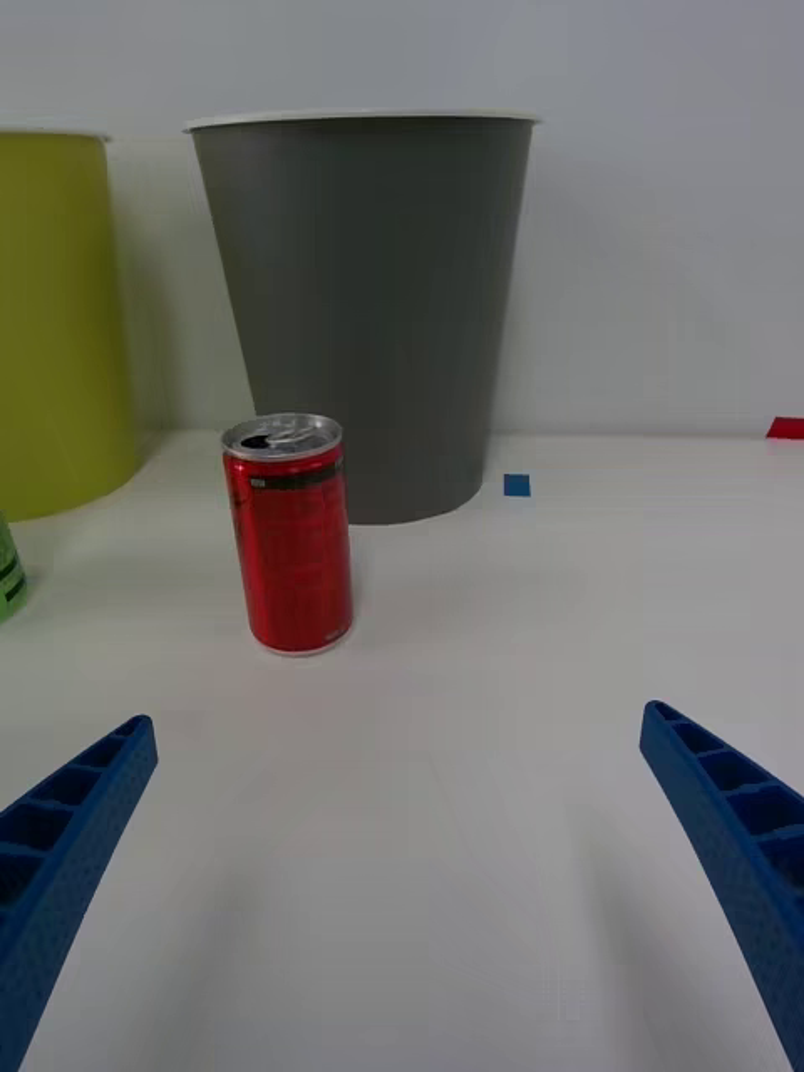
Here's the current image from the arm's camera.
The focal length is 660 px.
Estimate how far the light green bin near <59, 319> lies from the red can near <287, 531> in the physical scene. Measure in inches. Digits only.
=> 9.6
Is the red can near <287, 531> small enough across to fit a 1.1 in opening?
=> nope
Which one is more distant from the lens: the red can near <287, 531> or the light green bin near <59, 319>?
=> light green bin
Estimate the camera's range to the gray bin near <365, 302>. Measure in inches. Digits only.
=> 14.1
